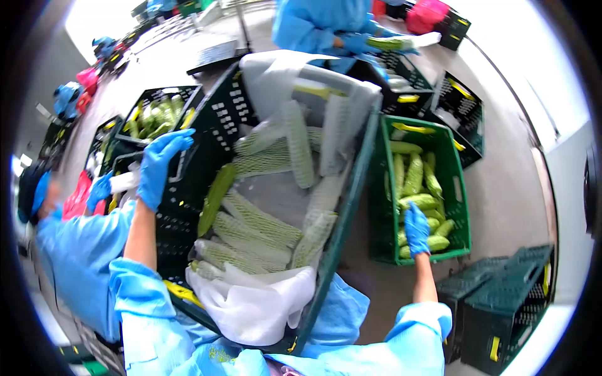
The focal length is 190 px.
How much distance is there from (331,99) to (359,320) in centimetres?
55.1

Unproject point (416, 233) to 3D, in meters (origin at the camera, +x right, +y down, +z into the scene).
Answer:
(0.313, 0.121, 0.469)

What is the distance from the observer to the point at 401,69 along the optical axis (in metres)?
0.984

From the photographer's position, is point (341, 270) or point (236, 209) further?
point (341, 270)

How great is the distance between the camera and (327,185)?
1.942 ft

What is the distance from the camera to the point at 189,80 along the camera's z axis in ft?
4.109

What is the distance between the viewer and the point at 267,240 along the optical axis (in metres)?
0.541

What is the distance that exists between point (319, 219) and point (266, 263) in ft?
0.651

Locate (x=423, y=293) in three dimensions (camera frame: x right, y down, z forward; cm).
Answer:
(30.3, 26.5, 37.7)

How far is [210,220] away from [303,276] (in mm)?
332

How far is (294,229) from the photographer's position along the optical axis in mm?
549

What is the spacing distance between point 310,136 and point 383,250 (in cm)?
53.1

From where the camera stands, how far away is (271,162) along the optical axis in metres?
0.611

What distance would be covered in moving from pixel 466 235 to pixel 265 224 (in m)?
0.820

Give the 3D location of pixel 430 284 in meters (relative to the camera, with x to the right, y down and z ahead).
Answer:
(0.326, 0.245, 0.382)

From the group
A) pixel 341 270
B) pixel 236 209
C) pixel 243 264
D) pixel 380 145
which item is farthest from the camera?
pixel 341 270

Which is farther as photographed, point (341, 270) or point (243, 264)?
point (341, 270)

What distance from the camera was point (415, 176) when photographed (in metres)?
0.747

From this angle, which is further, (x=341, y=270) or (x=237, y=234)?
(x=341, y=270)

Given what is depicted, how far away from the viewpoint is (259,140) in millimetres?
567

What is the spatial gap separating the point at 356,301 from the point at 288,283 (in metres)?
0.187

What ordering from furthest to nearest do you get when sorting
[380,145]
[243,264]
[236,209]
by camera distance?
[380,145] > [236,209] > [243,264]

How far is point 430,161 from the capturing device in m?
0.834
